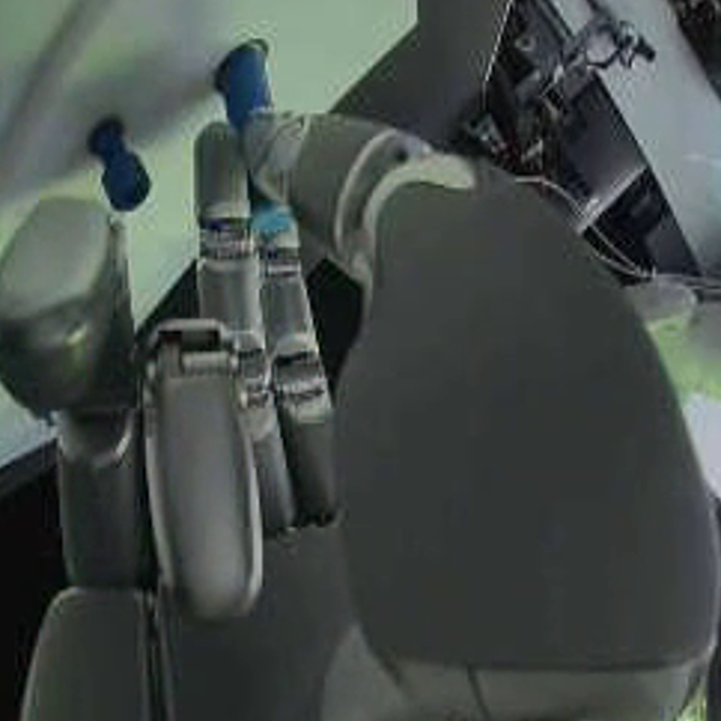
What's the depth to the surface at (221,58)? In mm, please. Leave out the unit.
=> 111
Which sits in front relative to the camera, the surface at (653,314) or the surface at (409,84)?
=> surface at (409,84)
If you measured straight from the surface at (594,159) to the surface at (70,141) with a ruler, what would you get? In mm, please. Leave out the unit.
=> 1489
